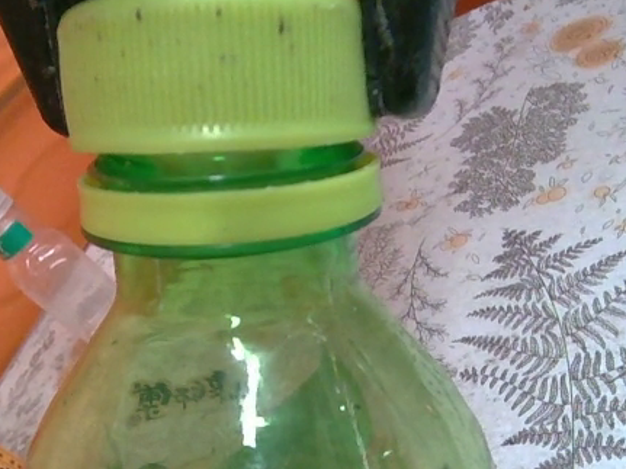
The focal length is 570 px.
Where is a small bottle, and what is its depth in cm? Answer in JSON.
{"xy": [50, 267], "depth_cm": 46.1}
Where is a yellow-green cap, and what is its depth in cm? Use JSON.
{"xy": [176, 68], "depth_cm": 5.1}
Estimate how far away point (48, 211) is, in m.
0.737
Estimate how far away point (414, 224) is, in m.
0.382
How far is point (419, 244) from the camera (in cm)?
36.7
